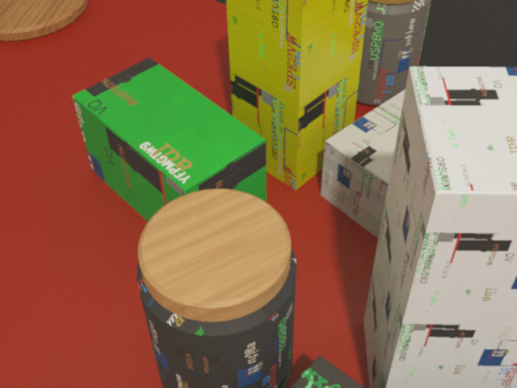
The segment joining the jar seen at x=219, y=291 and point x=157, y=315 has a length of 36 mm.
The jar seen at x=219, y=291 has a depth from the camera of 304 mm.
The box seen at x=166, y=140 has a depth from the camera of 441 mm.
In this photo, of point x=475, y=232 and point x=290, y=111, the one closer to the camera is point x=475, y=232.
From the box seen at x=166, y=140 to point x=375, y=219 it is 154 mm.
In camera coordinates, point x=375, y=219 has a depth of 468 mm.
